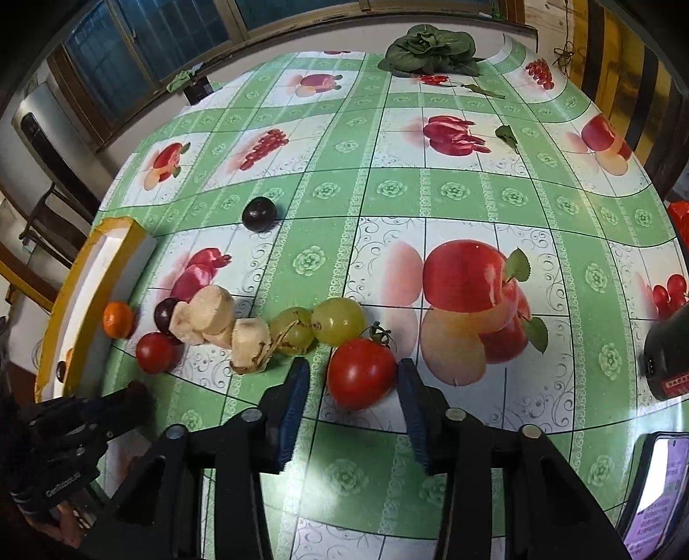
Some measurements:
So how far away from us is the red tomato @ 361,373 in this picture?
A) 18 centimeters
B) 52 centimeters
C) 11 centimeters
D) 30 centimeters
C) 11 centimeters
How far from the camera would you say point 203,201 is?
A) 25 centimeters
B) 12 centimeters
A) 25 centimeters
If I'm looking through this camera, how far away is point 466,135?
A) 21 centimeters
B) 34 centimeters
A) 21 centimeters
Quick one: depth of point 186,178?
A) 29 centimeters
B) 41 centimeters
A) 29 centimeters
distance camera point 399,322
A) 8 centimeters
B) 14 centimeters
B) 14 centimeters
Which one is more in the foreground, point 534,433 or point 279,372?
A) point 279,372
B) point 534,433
B) point 534,433
